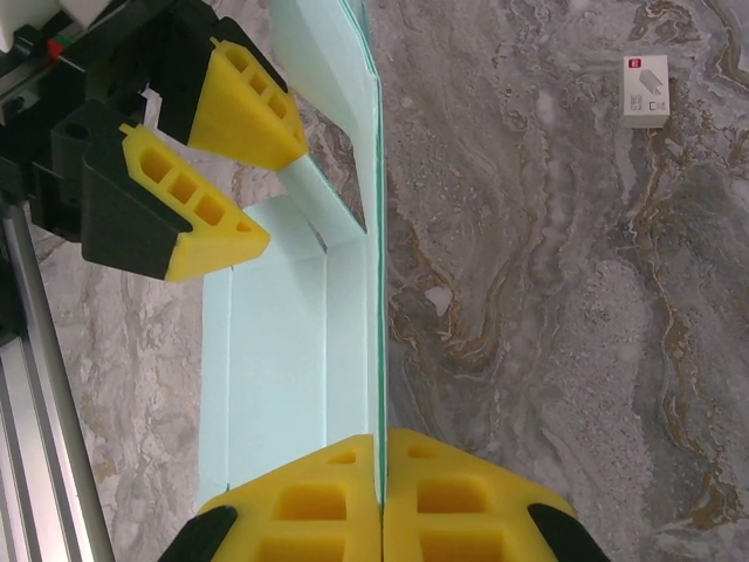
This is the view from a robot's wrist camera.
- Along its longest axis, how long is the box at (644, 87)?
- I'd say 5.6 cm.
